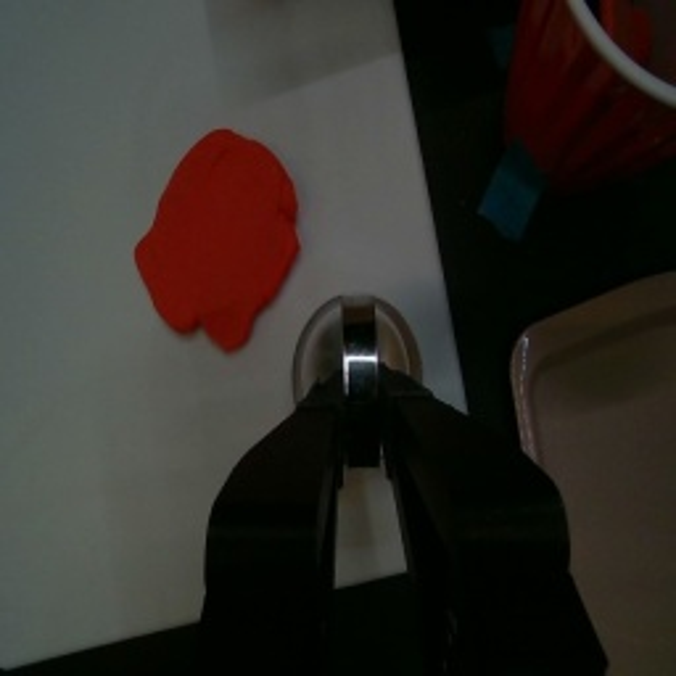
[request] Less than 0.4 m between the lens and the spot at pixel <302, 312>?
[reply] Yes.
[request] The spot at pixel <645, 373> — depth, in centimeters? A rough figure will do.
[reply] 21
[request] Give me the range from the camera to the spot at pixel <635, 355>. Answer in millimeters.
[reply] 214
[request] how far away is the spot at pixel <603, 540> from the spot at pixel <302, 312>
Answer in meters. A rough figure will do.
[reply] 0.18
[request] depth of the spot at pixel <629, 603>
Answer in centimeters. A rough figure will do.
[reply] 21
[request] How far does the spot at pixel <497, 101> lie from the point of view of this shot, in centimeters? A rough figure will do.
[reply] 23
